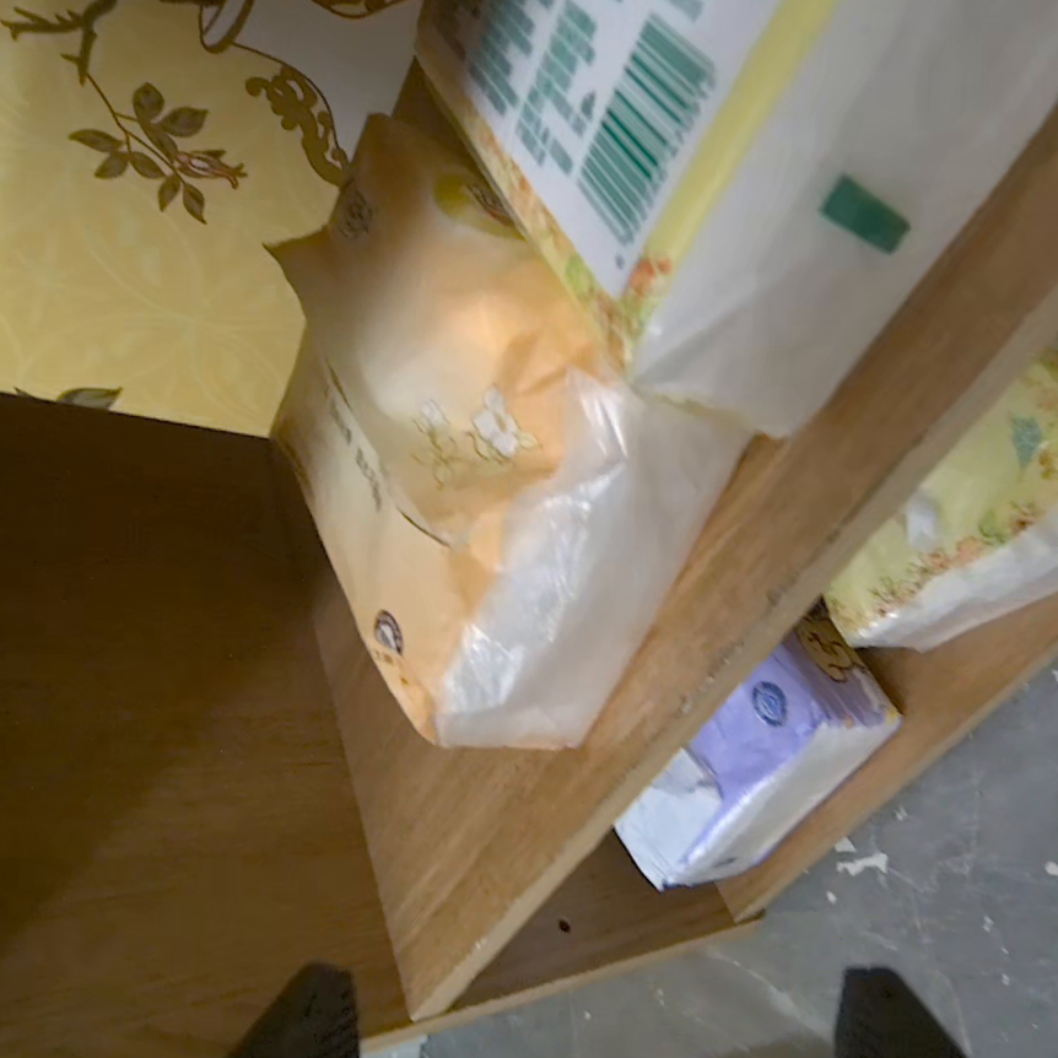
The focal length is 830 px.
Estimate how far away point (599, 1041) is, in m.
0.426
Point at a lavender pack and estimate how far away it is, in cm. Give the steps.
Location: (766, 766)
Edges: (646, 878), (860, 664)
Span in pixels = √((860 − 646)² + (878 − 664)²) = 303 px
Physical span ≈ 10.8 cm
Depth = focal length × physical span / span in pixels = 830 × 10.8 / 303 = 29.6 cm
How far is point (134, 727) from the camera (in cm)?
26.5
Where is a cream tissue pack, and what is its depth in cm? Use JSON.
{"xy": [463, 463], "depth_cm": 16.2}
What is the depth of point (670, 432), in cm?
15.3
